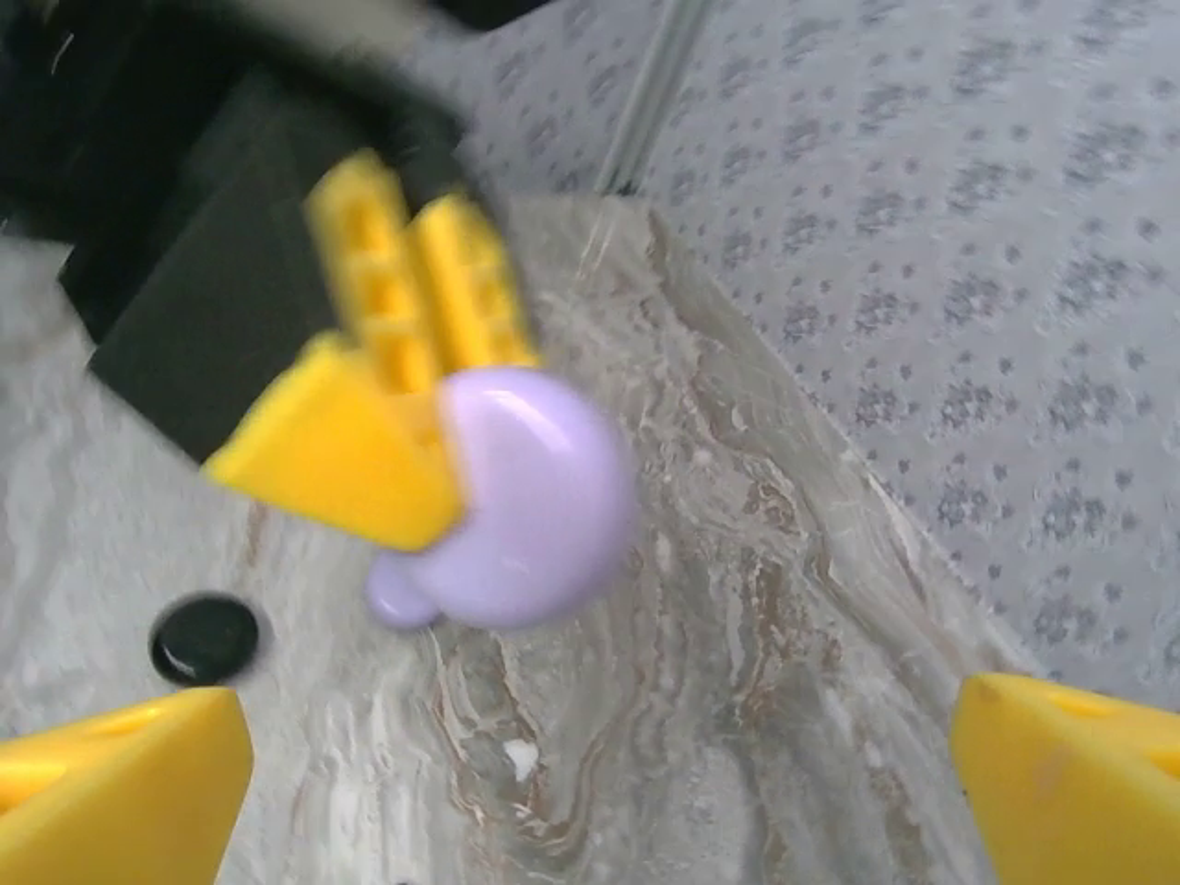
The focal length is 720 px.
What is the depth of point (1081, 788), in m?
0.07
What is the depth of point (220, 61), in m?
0.12
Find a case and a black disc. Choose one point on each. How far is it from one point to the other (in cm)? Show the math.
Case: at (544, 489), depth ≈ 12.3 cm
Black disc: at (203, 638), depth ≈ 35.5 cm
Difference across the image ≈ 20.6 cm
Depth difference = 35.5 - 12.3 = 23.2 cm
Straight-line distance = √(difference across the image² + depth difference²) = √(20.6² + 23.2²) = 31.0 cm
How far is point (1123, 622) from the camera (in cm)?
52.9
